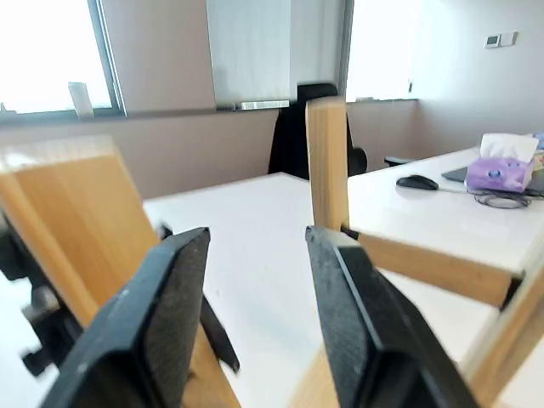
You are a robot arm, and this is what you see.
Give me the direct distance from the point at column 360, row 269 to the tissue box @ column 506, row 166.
0.769 m
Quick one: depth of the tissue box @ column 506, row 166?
0.601 m
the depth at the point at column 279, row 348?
0.263 m
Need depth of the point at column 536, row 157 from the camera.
0.644 m
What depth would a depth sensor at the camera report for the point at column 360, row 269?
0.066 m
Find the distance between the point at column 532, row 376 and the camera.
0.218 m
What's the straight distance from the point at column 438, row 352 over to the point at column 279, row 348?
0.238 m
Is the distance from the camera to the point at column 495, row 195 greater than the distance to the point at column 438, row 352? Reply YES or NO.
YES
